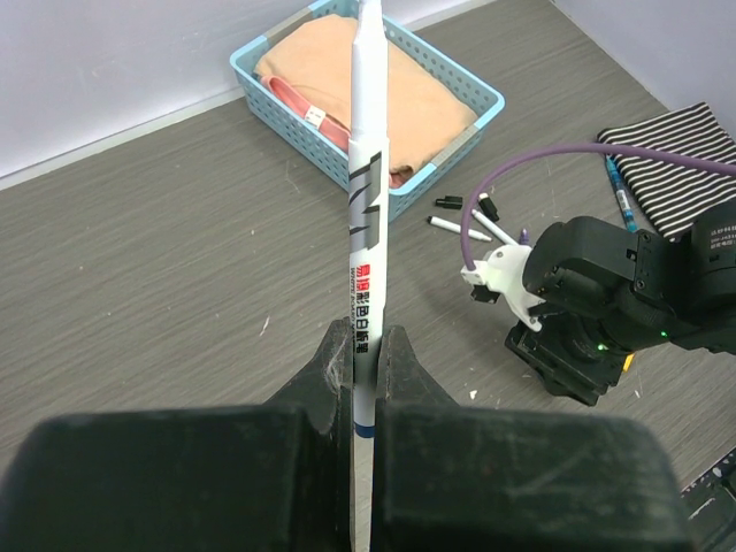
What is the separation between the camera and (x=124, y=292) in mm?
513

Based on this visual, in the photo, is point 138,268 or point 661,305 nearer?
point 661,305

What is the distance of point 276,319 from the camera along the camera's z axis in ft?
1.673

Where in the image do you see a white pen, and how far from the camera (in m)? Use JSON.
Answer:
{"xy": [366, 196], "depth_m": 0.111}

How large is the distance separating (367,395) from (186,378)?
39.6 centimetres

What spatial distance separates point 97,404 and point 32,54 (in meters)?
0.390

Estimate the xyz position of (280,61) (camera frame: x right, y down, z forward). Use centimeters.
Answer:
(-11.2, -27.5, 57.0)

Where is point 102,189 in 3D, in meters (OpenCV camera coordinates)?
(-0.339, -0.113, 0.569)

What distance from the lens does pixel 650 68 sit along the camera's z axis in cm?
71.8

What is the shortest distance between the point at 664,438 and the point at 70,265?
2.274 feet

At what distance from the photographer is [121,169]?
22.96 inches

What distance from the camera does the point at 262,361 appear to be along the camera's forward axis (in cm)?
48.9

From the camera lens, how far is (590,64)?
2.317 feet

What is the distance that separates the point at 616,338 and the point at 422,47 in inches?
17.46

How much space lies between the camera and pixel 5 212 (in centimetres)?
54.8

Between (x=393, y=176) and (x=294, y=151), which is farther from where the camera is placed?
(x=294, y=151)

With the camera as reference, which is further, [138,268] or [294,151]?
[294,151]

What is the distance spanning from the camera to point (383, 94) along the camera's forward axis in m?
0.102
